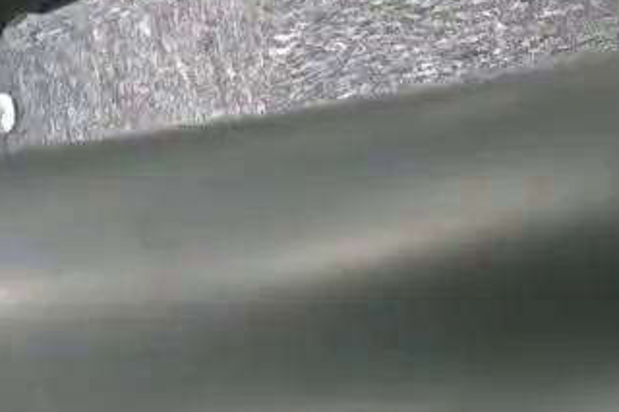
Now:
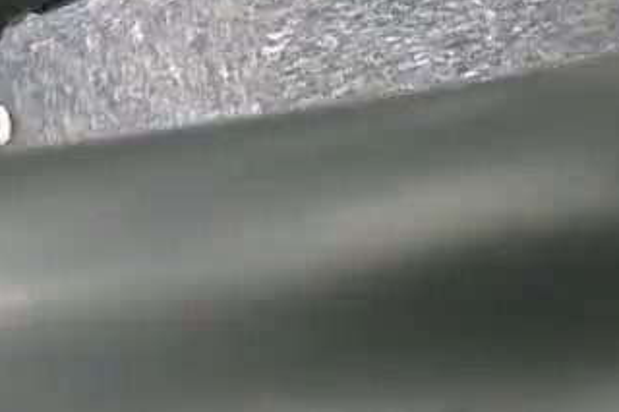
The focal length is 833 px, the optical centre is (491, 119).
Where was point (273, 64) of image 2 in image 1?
[280, 66]
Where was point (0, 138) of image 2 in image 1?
[5, 125]
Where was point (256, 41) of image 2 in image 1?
[263, 42]
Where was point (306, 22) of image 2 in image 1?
[314, 25]
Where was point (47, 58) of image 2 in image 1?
[54, 48]
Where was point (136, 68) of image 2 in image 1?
[142, 63]
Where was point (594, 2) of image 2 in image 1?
[605, 20]
